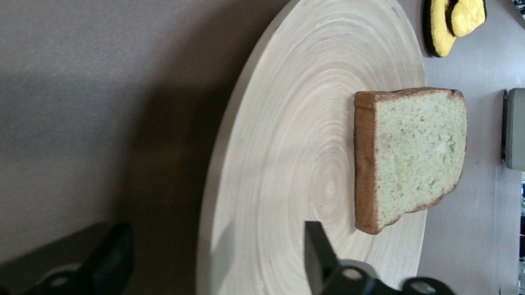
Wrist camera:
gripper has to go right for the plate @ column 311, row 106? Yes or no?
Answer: Yes.
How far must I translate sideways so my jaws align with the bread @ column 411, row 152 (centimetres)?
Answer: Just about 15.5cm to the right.
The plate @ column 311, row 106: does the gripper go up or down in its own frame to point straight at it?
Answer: The gripper should go up.
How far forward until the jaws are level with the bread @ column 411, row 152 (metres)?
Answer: 0.135m more.
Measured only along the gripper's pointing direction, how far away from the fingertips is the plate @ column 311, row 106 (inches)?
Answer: Approximately 2.8in.
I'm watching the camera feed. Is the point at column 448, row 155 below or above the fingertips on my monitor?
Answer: The point at column 448, row 155 appears above the fingertips in the picture.
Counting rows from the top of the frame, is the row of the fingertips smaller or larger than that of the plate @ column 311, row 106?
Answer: The row number is larger for the fingertips.
